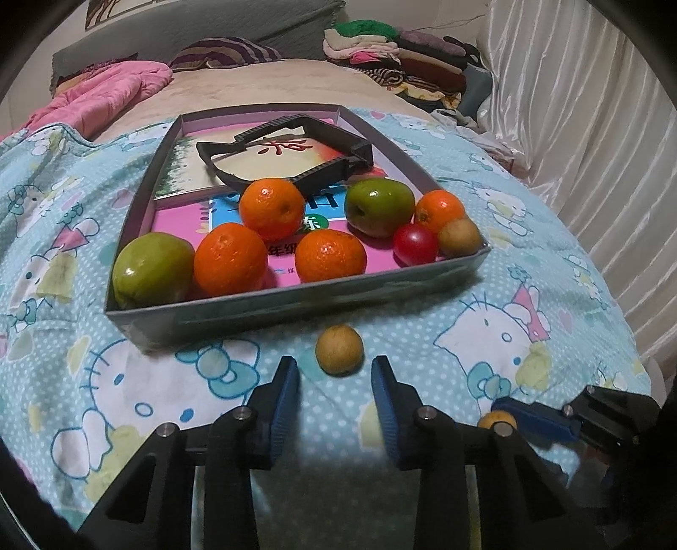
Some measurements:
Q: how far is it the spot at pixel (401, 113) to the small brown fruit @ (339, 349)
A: Approx. 567 millimeters.
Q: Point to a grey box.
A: (296, 307)
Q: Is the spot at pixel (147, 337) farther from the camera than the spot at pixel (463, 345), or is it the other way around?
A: The spot at pixel (463, 345).
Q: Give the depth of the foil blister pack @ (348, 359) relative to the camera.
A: Foil blister pack not found.
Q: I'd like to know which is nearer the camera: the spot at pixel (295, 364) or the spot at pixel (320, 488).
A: The spot at pixel (320, 488).
